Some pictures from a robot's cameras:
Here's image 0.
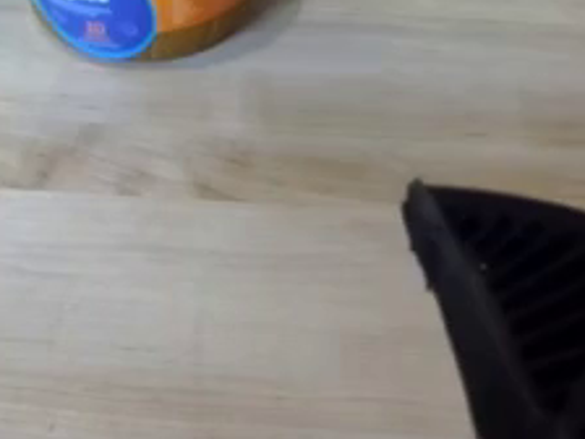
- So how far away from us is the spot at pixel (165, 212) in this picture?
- 39.8 cm
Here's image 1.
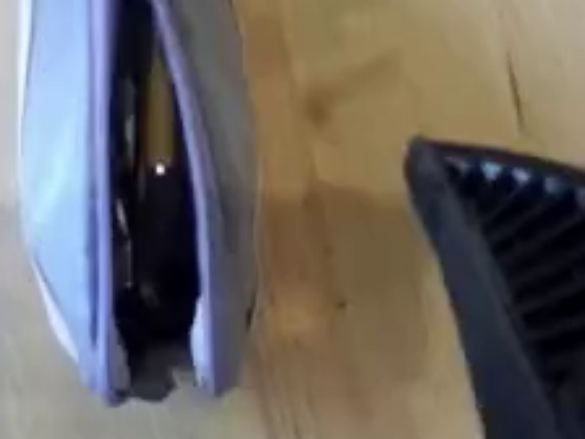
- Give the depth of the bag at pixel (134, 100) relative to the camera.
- 29.9 cm
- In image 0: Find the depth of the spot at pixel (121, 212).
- 39.6 cm
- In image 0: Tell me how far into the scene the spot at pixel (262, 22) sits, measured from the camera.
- 50.0 cm
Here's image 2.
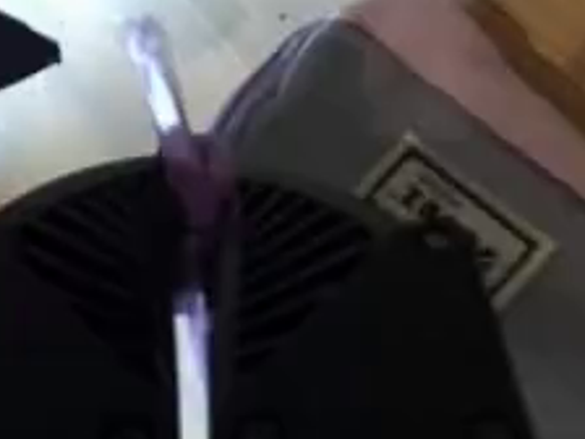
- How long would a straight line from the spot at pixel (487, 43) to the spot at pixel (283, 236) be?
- 10.2 cm
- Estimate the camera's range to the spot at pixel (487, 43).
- 23.4 cm
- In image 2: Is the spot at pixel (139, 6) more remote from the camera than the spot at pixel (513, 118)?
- yep
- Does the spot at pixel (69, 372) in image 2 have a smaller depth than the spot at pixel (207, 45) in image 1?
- yep
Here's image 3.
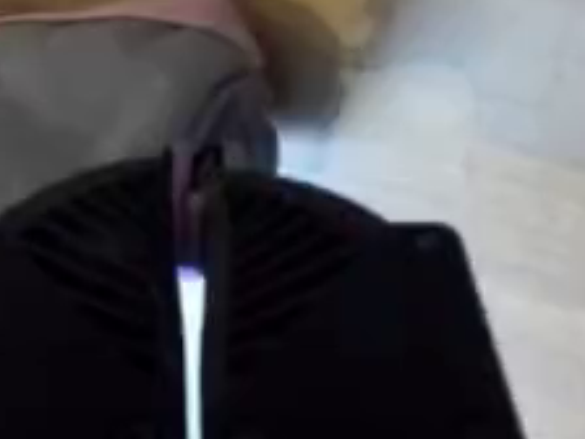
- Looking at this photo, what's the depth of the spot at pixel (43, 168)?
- 24.1 cm
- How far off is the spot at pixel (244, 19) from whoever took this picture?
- 29.1 cm
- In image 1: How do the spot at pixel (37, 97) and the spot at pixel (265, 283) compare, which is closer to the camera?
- the spot at pixel (37, 97)
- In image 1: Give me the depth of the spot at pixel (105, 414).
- 39.5 cm
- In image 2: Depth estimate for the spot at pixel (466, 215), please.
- 22.0 cm
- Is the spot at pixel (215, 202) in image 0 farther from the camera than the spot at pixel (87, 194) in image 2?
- yep
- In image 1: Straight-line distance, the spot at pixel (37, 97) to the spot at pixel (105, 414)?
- 14.8 cm
